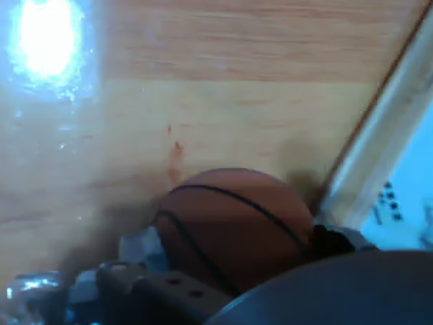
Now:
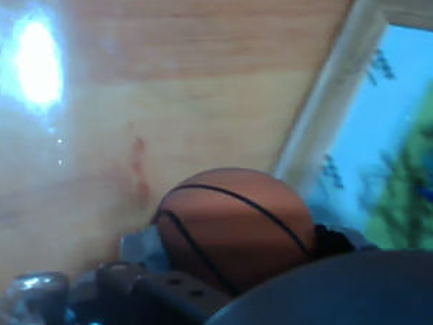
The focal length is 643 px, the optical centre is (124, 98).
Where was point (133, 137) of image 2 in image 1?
[171, 141]
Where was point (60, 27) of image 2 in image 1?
[101, 12]
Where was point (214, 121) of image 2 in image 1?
[260, 131]
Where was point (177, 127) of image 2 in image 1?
[219, 133]
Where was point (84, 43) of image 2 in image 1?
[126, 32]
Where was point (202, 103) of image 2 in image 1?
[250, 109]
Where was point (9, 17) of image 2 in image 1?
out of view
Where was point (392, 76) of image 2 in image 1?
out of view
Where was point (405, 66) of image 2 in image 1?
out of view
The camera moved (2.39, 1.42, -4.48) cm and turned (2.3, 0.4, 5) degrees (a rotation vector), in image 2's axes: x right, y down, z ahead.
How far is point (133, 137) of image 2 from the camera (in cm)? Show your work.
Same point in image 1: (171, 141)
Lens distortion: small
With the camera's turn undone = (171, 141) rotated by (-2.3, -0.4, -5) degrees = (171, 163)
Shift in x = 171 - 133 = 38 px
Pixels from centre = 171 - 124 = 47 px
Depth = (focal length * move right - pixels from centre * move ahead) / shift = (643 * 2.39 - 47 * (-4.48)) / 38 = (1536.77 - (-210.56)) / 38 = 1747.33 / 38 = 46.0 cm
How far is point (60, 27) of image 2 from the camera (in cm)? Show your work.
Same point in image 1: (101, 12)
Lens distortion: small
With the camera's turn undone = (101, 12) rotated by (-2.3, -0.4, -5) degrees = (90, 41)
Shift in x = 90 - 60 = 30 px
Pixels from centre = 90 - 124 = -34 px
Depth = (focal length * move right - pixels from centre * move ahead) / shift = (643 * 2.39 - (-34) * (-4.48)) / 30 = (1536.77 - 152.32) / 30 = 1384.45 / 30 = 46.1 cm
